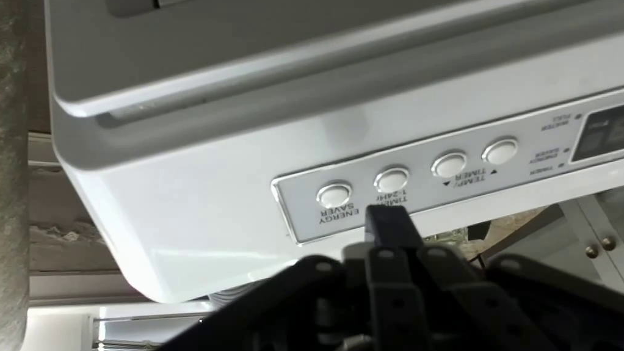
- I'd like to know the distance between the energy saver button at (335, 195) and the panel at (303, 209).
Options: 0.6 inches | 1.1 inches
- 0.6 inches
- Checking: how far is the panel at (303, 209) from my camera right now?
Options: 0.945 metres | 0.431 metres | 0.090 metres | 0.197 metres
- 0.197 metres
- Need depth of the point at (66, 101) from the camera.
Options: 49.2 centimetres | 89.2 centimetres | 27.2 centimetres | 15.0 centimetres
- 15.0 centimetres
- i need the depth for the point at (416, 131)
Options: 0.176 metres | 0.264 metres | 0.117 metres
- 0.176 metres
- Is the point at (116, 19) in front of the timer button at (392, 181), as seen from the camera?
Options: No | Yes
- Yes
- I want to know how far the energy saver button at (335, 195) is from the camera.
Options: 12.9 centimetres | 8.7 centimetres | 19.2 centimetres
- 19.2 centimetres
